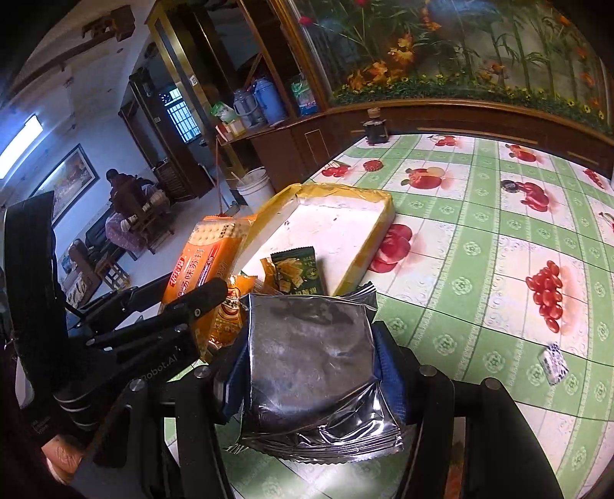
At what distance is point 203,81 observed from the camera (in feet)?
4.587

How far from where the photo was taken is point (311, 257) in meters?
0.272

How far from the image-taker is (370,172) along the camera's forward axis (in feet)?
1.423

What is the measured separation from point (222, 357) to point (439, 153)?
0.523 metres

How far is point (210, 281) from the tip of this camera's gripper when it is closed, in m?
0.081

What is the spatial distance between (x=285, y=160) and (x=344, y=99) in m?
0.594

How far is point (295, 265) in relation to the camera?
0.877 feet

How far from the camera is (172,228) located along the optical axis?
2876 mm

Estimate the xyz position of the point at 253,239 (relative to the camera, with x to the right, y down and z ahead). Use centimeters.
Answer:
(-9.3, -3.8, 35.7)

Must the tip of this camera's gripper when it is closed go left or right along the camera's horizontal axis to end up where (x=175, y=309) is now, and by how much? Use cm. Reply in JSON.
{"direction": "left", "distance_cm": 7.9}

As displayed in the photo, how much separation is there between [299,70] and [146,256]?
2.875 m

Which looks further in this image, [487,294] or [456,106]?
[456,106]

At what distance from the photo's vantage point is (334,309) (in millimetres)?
109

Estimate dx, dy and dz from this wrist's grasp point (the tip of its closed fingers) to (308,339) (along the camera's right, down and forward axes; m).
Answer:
(-0.003, -0.005, -0.033)

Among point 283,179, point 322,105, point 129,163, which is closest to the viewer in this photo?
point 322,105

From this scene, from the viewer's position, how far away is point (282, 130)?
4.335 ft

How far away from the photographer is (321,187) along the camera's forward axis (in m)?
0.363

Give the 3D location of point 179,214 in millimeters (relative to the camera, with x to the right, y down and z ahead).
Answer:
(-2091, -775, 3200)

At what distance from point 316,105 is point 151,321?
152.6 cm

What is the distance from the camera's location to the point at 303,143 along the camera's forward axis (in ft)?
4.498

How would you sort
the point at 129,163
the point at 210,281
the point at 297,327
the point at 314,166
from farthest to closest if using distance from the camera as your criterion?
the point at 129,163
the point at 314,166
the point at 210,281
the point at 297,327

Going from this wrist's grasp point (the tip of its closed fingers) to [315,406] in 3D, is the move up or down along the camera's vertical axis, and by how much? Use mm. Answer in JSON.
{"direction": "down", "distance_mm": 18}

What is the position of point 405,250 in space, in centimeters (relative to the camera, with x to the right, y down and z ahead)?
(11.1, -1.7, 26.9)

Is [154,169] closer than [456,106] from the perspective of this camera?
No

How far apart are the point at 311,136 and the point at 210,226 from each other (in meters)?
1.396

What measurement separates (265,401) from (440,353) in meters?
0.162

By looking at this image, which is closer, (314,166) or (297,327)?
(297,327)
